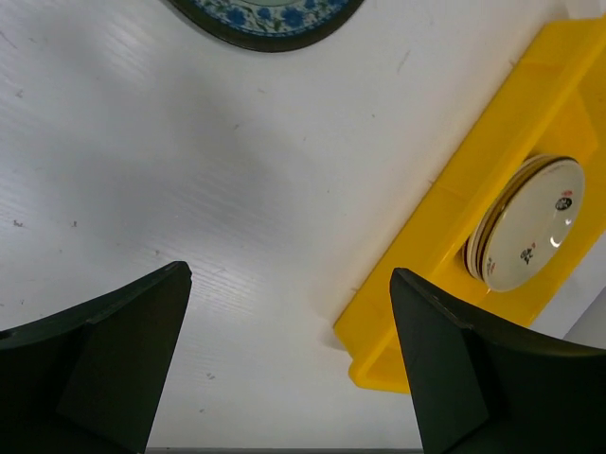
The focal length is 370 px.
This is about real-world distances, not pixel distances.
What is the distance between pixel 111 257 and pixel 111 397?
0.519 ft

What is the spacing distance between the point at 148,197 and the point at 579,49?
328mm

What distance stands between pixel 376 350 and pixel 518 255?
221mm

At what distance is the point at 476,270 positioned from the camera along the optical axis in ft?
1.261

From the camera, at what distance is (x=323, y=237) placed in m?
0.307

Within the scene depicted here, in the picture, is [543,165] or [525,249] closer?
[543,165]

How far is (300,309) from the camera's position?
33.2cm

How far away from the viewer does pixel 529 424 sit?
6.1 cm

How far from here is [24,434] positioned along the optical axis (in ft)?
0.220

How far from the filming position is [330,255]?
0.321 metres

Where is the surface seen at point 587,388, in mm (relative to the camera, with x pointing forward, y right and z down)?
(49, 38, 21)

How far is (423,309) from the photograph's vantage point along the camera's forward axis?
10.8 centimetres

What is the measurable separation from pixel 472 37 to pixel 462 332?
28.8 centimetres

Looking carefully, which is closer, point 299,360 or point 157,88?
point 157,88

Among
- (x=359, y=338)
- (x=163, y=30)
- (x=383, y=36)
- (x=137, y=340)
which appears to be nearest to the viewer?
(x=137, y=340)

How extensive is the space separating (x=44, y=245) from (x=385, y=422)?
0.483 metres

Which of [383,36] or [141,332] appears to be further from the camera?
[383,36]

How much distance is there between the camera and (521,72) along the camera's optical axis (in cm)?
31.7

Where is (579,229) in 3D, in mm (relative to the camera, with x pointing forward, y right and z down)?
(437, 329, -1)

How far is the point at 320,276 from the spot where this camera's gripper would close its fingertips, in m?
0.179

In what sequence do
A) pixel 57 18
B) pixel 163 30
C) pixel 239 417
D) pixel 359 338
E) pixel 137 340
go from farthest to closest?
pixel 239 417, pixel 359 338, pixel 163 30, pixel 57 18, pixel 137 340

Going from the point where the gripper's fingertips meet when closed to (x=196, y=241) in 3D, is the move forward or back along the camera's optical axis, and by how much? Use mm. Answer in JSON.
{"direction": "forward", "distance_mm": 104}

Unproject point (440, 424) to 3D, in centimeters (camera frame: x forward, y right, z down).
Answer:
(9.4, 3.5, 5.0)

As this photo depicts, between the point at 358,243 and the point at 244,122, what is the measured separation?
0.152m

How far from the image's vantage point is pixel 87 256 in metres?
0.223

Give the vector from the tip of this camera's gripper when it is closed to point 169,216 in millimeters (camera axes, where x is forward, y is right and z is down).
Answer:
(87, -79, -26)

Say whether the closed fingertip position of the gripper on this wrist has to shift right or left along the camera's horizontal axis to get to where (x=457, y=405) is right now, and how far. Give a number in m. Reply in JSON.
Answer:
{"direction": "right", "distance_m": 0.042}
